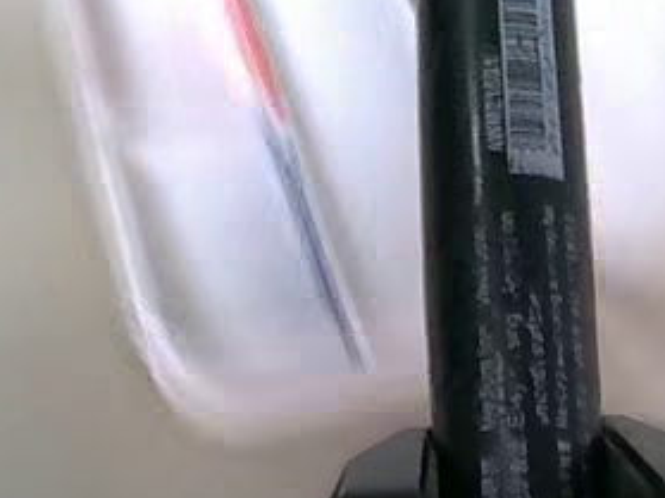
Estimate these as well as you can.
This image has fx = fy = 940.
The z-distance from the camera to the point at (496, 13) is 0.100 m.
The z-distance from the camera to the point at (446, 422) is 0.086 m.
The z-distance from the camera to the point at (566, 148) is 0.096 m.
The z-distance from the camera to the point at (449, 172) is 0.096 m.
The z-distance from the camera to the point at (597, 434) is 0.084 m.
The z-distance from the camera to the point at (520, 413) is 0.083 m.
